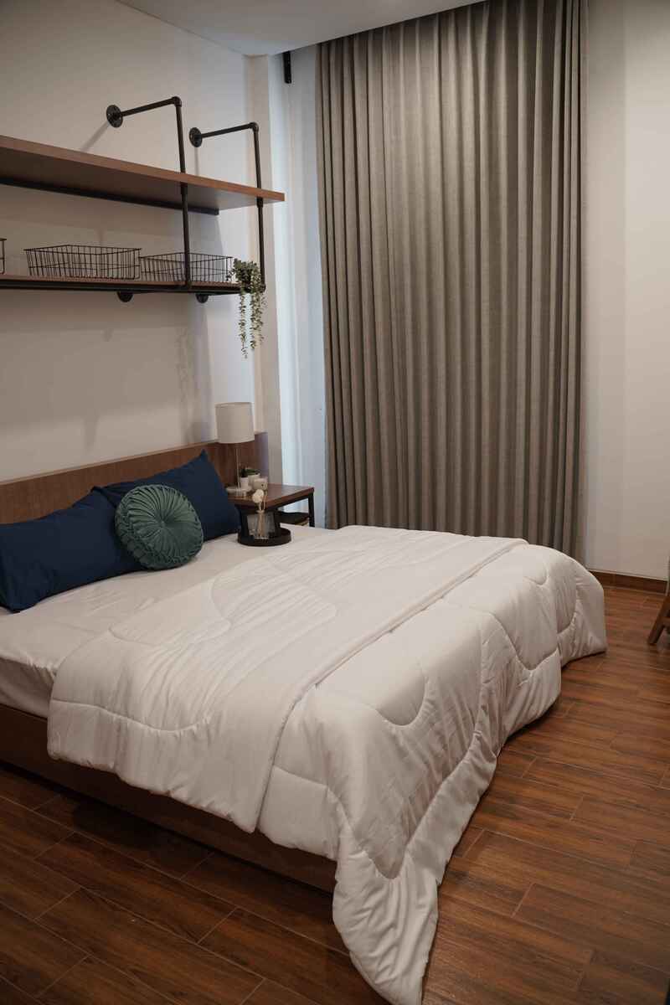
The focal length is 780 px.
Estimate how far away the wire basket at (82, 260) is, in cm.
339.3
